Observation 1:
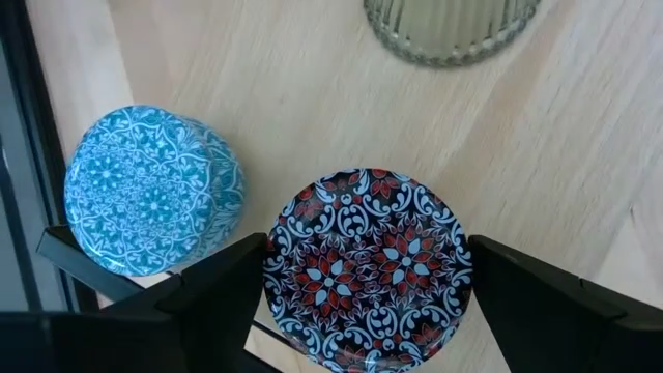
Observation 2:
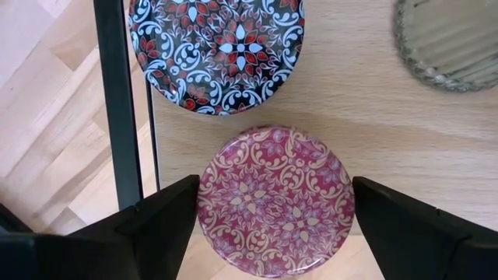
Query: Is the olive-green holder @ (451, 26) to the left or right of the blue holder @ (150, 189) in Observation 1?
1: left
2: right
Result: 2
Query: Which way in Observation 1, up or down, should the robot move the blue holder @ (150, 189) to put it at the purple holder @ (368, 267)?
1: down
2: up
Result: 1
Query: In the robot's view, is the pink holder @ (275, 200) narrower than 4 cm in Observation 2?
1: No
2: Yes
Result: 1
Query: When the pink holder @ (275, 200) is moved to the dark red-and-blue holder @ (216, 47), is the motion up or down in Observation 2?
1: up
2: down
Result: 1
